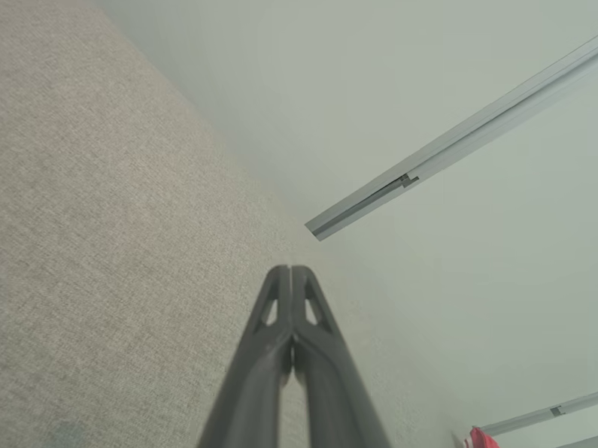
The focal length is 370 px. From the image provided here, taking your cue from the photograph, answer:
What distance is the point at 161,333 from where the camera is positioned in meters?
0.205

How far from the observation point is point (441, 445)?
47.2 centimetres

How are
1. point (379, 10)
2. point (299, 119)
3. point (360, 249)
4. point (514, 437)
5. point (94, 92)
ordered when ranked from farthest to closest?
point (514, 437), point (360, 249), point (299, 119), point (379, 10), point (94, 92)

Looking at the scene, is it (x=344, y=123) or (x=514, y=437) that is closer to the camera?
(x=344, y=123)

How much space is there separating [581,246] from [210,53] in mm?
916

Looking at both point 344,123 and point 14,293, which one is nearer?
point 14,293

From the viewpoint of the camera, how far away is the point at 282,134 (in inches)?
28.84

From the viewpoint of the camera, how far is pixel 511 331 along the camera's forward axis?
39.44 inches

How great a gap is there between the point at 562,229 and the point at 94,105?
37.16 inches

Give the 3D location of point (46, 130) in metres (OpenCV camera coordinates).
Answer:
(-0.151, -0.056, 0.220)

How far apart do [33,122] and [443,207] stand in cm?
76.9

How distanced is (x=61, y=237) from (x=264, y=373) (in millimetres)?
169

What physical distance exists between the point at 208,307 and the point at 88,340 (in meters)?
0.085

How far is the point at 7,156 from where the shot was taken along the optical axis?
189mm

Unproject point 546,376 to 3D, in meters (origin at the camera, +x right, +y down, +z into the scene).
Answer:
(0.775, 0.475, 1.090)

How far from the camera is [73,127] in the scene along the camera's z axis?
0.239 metres

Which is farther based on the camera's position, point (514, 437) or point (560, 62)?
point (514, 437)

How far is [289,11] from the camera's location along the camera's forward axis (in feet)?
2.047

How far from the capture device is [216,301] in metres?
0.255

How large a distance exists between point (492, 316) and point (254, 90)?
2.736 ft

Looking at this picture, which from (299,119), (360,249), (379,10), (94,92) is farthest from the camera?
(360,249)

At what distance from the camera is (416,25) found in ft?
2.069

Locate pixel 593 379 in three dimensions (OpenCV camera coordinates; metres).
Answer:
(0.936, 0.491, 1.093)
